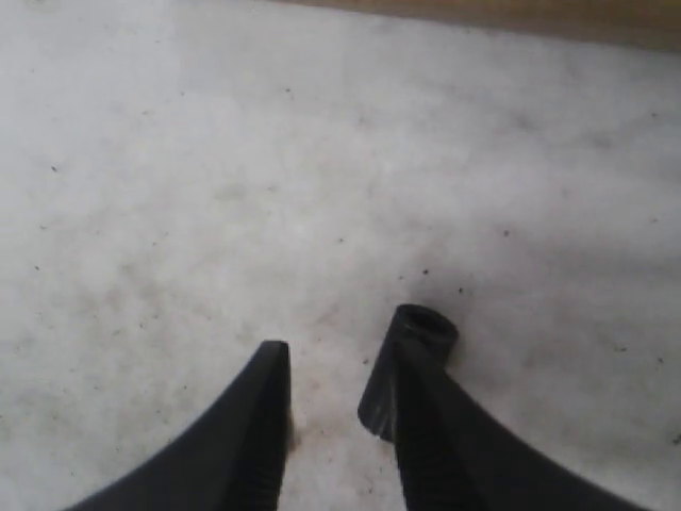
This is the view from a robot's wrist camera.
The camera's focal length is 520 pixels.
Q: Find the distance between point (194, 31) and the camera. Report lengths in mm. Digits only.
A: 157
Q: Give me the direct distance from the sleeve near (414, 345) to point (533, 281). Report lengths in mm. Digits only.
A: 47
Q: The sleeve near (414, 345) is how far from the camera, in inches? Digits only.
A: 4.4
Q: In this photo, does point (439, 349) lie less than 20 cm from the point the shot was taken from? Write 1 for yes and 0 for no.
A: 1
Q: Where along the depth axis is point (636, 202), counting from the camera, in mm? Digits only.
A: 130
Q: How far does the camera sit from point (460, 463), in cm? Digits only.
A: 7.0
